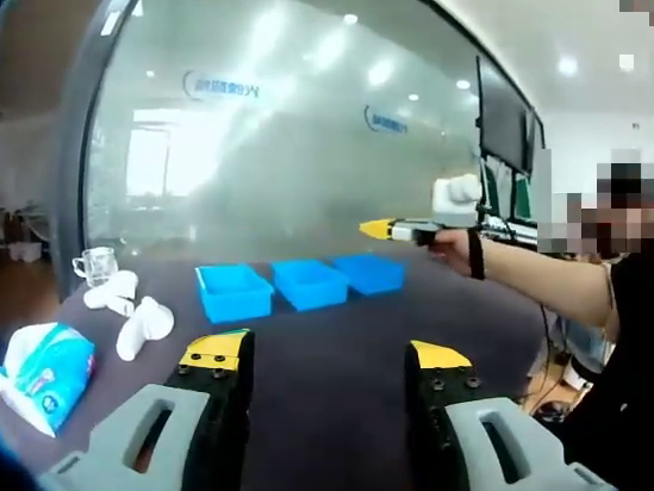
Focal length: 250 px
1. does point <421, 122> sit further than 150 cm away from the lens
no
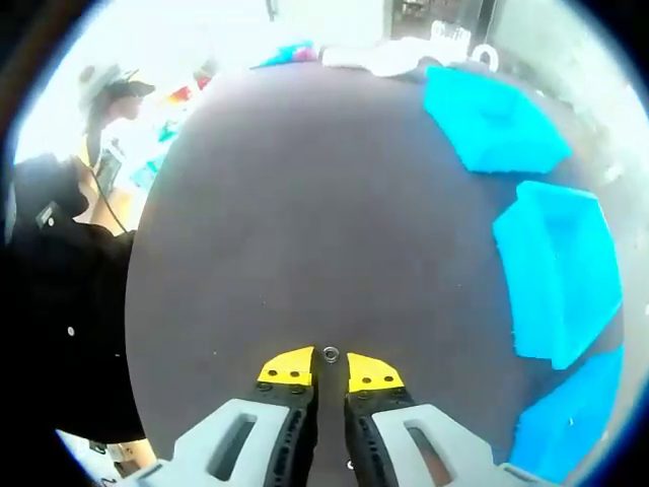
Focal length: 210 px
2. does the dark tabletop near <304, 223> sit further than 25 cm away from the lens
no
